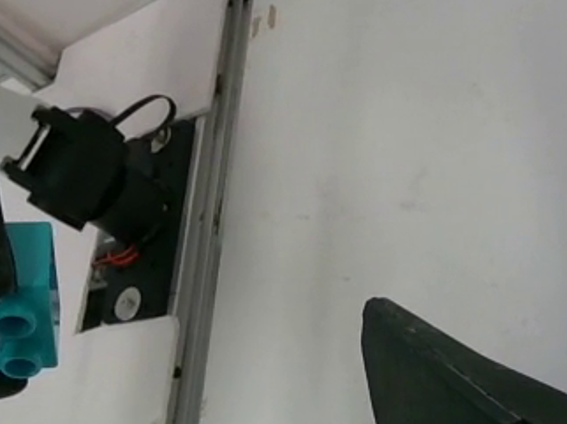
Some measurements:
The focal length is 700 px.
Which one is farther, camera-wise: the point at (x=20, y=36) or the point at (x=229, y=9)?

the point at (x=20, y=36)

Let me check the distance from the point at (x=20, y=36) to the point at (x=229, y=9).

29.4 cm

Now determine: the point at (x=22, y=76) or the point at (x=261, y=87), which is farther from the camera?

the point at (x=22, y=76)

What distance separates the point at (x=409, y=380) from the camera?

11.8 cm

